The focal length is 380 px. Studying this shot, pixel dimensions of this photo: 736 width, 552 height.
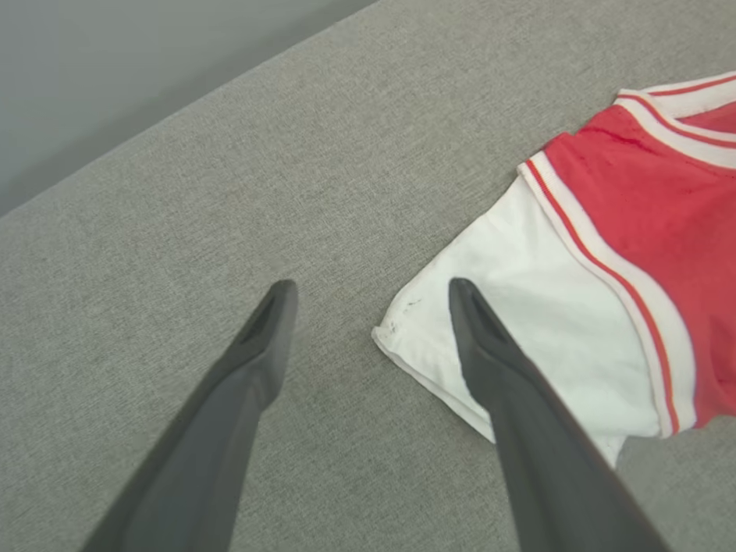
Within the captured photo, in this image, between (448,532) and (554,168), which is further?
(554,168)

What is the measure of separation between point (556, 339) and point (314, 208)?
13.6cm

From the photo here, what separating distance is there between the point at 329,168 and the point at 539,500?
0.18m

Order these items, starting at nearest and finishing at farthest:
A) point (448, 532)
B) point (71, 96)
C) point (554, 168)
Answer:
1. point (448, 532)
2. point (554, 168)
3. point (71, 96)

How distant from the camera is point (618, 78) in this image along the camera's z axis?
0.22 meters

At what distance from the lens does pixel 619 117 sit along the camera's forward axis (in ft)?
0.67

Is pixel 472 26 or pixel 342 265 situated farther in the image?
pixel 472 26

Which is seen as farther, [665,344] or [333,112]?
[333,112]

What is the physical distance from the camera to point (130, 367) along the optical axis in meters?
0.18

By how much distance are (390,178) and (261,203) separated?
0.234 feet

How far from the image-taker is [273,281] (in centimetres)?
19.2

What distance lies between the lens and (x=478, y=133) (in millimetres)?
212

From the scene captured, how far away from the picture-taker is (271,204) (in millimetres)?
203

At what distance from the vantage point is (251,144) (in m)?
0.21

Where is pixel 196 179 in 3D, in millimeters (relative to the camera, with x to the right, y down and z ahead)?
(-97, -55, 210)

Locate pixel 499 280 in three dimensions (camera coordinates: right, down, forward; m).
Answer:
(0.064, 0.002, 0.187)

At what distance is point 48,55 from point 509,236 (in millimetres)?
427

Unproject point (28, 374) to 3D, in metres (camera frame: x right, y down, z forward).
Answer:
(-0.173, 0.050, 0.184)

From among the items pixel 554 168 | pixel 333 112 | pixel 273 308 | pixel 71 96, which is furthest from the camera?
pixel 71 96

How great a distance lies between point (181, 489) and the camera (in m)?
0.06

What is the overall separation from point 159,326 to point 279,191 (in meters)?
0.09

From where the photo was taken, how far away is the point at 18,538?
168mm

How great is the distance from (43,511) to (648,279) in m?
0.31
